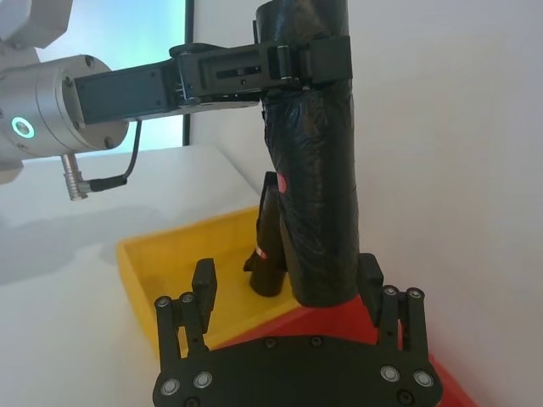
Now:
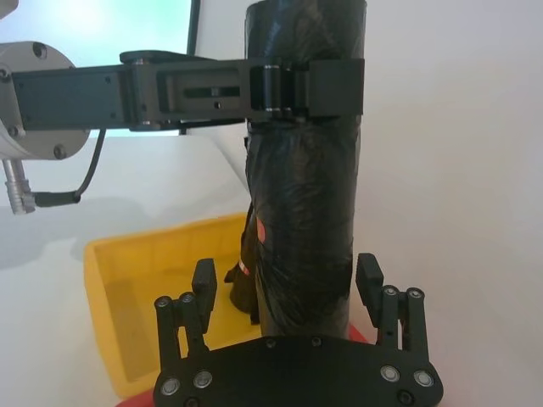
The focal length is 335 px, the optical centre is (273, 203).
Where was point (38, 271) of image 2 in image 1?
[76, 272]
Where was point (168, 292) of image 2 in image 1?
hidden
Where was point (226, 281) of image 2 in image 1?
[244, 269]
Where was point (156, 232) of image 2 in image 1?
[178, 228]
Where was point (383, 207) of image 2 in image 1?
[379, 186]
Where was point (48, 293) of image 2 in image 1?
[87, 290]
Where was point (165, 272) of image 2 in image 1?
[189, 265]
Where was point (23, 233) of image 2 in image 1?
[58, 241]
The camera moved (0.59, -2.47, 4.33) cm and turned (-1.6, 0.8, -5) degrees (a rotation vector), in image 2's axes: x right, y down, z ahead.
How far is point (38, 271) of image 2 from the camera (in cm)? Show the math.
Same point in image 1: (76, 272)
Lens distortion: small
Without the rotation = (76, 272) rotated by (1.6, -0.8, 5) degrees = (66, 245)
Disparity in x = 66 - 38 = 28 px
Pixels from centre = 66 - 273 = -207 px
Depth = (focal length × move right - pixels from centre × move ahead) / disparity = (335 × 0.59 - (-207) × 4.33) / 28 = (197.65 - (-896.31)) / 28 = 1093.96 / 28 = 39.1 cm
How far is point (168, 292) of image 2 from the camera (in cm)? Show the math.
Same point in image 1: hidden, so can't triangulate
Depth ≈ 40.9 cm
